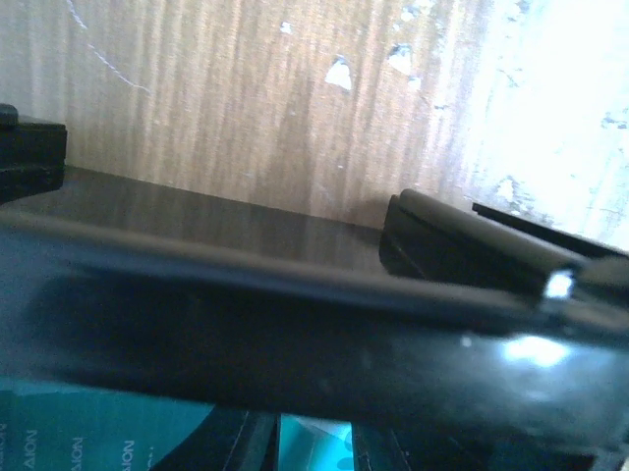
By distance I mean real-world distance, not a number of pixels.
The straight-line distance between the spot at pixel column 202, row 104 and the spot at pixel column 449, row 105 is 61 mm.
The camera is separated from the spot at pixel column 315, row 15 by 90 mm.
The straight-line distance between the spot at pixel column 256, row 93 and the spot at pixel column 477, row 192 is 62 mm.
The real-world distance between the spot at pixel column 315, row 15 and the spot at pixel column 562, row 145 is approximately 71 mm.
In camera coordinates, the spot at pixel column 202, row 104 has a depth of 95 mm.
